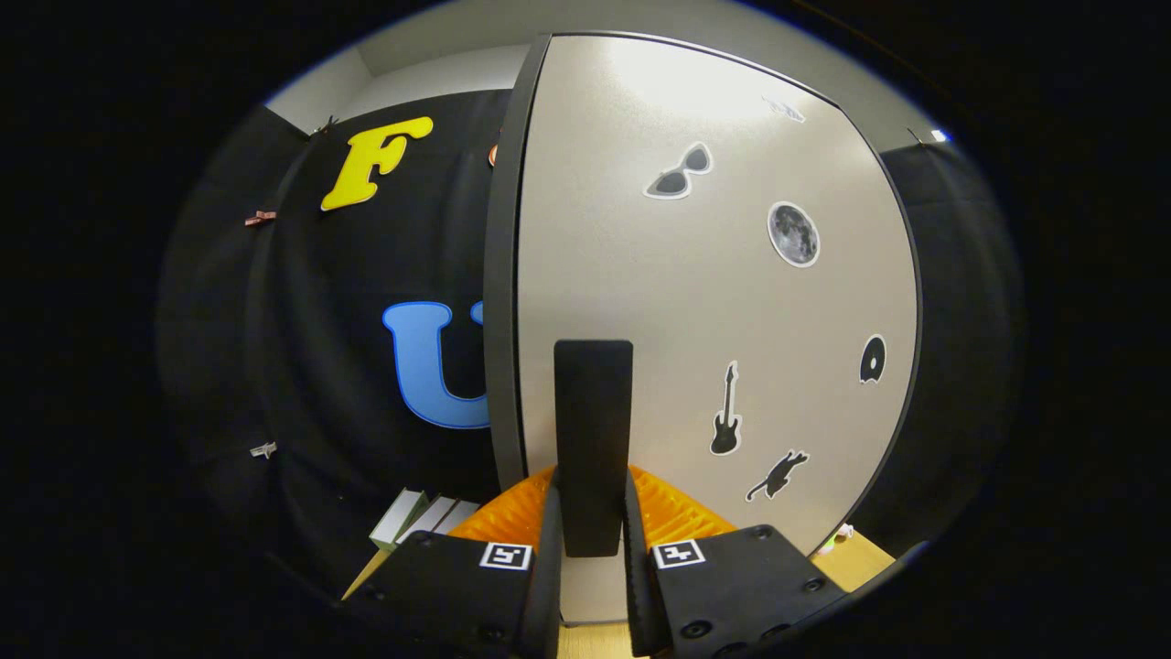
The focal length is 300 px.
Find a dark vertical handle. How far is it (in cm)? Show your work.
Pixel: (591, 362)
Opposite edges: (557, 448), (628, 448)
Apparent size = 628 - 557 = 71 px
True size ≈ 2.7 cm
Distance from the camera = focal length · true size / apparent size = 300 · 2.7 / 71 = 11.4 cm
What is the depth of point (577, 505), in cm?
11.0
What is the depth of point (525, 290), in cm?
14.8
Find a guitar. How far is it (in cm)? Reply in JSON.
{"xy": [725, 442], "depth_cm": 16.7}
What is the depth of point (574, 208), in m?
0.147
